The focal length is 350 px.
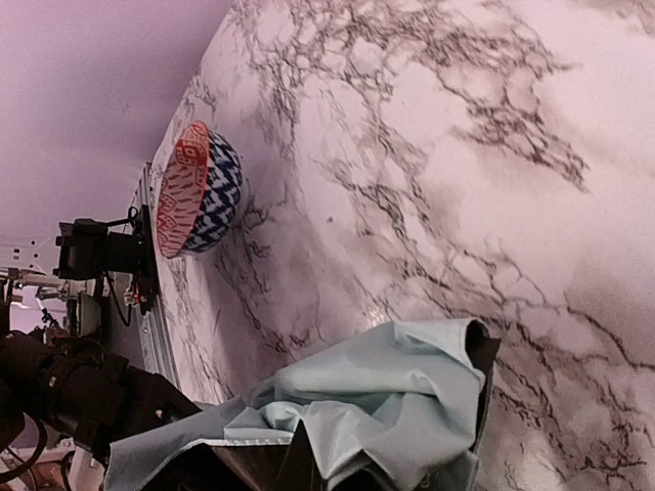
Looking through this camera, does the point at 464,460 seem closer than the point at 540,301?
Yes

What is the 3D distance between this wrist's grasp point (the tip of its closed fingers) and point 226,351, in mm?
212

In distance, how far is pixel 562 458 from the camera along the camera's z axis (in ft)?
0.317

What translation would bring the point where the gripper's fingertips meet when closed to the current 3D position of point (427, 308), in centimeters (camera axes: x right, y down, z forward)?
(4.9, -2.1, 6.4)

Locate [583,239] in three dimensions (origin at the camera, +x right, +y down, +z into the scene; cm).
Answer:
(10.1, -0.1, 10.9)

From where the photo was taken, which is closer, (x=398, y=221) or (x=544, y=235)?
(x=544, y=235)

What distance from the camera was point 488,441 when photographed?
0.121 meters

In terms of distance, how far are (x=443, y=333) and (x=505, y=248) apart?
54 millimetres

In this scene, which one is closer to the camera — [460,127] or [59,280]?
[460,127]

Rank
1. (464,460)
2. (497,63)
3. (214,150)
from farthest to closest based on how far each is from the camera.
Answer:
(214,150) > (497,63) > (464,460)

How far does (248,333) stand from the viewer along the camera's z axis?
0.265m

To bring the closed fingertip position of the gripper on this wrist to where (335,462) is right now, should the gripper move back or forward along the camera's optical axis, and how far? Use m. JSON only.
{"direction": "back", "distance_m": 0.029}

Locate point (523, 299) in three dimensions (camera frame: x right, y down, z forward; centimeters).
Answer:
(8.2, 2.2, 12.4)

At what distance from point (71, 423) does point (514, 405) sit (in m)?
0.251

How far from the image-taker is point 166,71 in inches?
20.54

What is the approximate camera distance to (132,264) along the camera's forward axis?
1.618 feet

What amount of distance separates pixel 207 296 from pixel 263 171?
5.29 inches

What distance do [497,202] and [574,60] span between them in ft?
0.253

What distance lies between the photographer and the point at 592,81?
0.108m

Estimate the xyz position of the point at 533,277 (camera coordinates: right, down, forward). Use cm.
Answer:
(8.6, 1.4, 12.2)

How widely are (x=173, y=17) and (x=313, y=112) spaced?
0.408m

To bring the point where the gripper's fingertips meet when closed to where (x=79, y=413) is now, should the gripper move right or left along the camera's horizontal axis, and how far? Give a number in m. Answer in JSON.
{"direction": "left", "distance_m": 0.153}

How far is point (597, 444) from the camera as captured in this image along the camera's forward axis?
0.289ft

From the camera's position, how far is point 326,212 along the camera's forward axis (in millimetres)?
219

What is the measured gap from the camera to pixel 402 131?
184 millimetres

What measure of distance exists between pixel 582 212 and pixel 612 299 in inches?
1.39

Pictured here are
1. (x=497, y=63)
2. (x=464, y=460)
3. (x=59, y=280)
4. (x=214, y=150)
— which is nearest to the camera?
(x=464, y=460)
